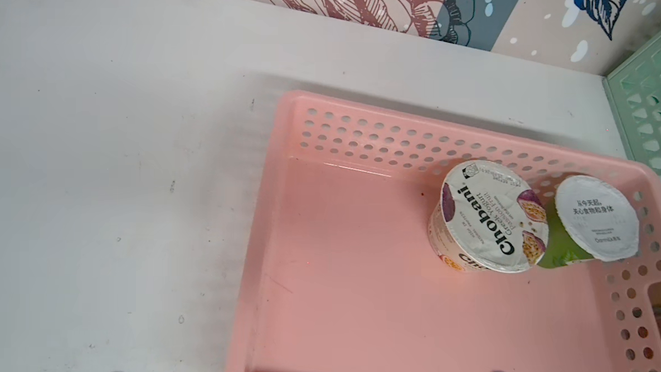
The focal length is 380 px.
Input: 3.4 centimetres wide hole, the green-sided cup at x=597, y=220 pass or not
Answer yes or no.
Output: No.
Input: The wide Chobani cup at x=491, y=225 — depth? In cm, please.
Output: Around 30.9 centimetres.
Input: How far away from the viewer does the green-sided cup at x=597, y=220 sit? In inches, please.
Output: Around 12.3 inches.
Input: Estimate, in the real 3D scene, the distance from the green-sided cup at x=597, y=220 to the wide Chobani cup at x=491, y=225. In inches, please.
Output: Around 3.5 inches.
